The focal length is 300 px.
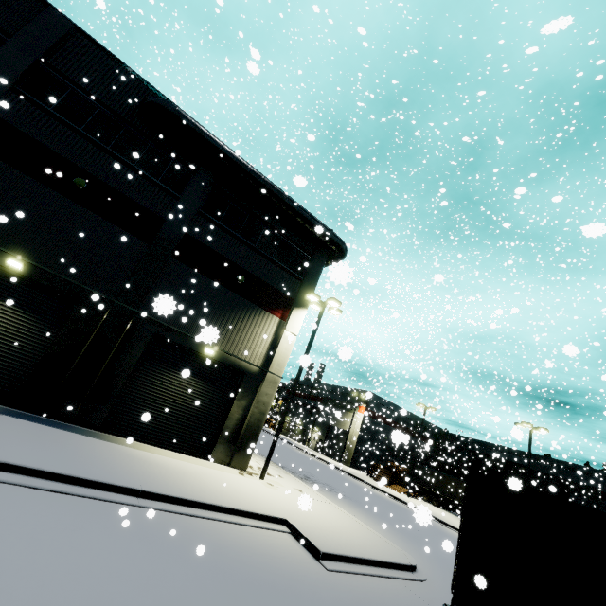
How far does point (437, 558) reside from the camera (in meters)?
14.1

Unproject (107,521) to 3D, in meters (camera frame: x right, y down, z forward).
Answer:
(-4.27, 4.76, 6.61)

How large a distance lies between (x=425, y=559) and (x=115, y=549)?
13.2 m

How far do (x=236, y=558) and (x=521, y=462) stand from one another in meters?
54.9

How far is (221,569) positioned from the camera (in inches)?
254

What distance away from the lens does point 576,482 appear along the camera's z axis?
4034 centimetres

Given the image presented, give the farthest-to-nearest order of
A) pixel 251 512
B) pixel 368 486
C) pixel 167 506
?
pixel 368 486 > pixel 251 512 > pixel 167 506

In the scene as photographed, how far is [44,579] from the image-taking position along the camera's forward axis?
176 inches

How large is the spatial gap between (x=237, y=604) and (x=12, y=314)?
12.5 meters

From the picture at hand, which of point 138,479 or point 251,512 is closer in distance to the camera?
point 138,479

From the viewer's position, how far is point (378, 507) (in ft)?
70.4

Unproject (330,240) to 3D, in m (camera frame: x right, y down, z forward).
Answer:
(1.72, -3.87, 18.62)

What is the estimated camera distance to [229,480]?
40.7 feet

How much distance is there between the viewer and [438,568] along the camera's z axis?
41.2 ft

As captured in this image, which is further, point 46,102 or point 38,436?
point 46,102

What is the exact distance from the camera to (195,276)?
15.1 meters

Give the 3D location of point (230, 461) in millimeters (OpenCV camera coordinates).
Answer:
(-3552, 7778, 14859)

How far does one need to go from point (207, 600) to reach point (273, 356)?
11.6 m

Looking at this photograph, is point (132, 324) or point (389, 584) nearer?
point (389, 584)

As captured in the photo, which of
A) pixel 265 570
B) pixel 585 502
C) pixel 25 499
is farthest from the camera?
pixel 585 502

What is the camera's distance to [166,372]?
1416cm

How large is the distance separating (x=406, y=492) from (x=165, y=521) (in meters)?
33.9

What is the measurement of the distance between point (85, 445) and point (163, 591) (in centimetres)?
675
